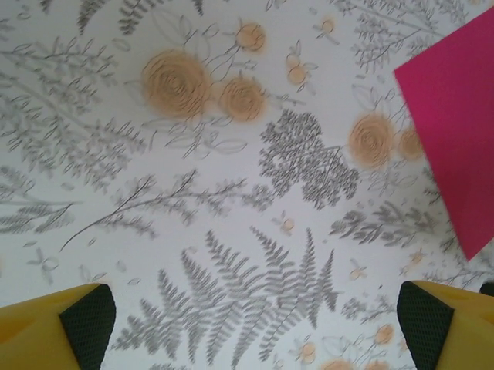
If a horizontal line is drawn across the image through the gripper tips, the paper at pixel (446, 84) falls above it.
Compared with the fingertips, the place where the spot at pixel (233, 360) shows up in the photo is lower.
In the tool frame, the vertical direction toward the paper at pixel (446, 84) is up.
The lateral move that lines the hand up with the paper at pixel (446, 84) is 16 centimeters to the right.
